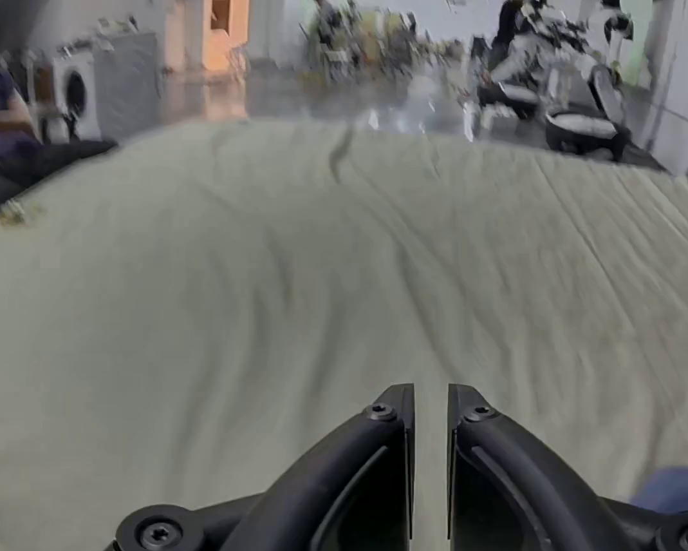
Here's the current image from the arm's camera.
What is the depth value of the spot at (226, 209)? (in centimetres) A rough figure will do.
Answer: around 55 cm
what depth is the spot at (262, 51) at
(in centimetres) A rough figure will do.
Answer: around 589 cm
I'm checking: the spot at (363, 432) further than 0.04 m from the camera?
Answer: yes
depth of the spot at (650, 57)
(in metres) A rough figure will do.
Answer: around 2.32 m
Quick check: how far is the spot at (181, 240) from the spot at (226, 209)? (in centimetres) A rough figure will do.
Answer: around 10 cm
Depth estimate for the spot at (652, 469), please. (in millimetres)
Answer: around 195 mm
